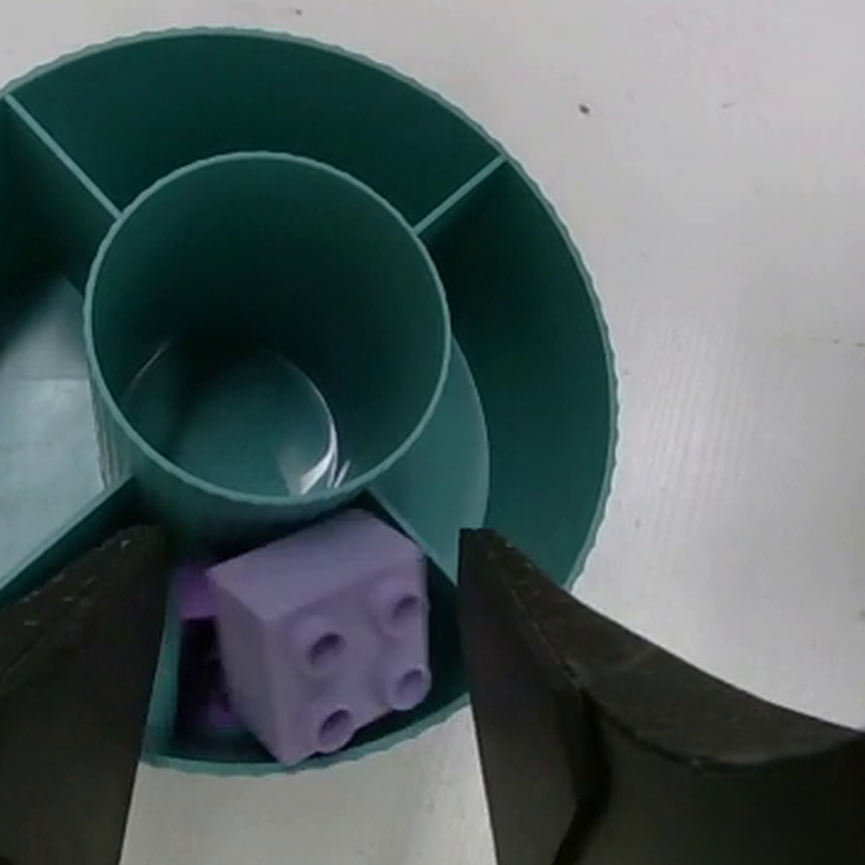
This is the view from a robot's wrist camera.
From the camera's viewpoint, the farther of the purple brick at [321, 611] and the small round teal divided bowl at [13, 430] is the small round teal divided bowl.
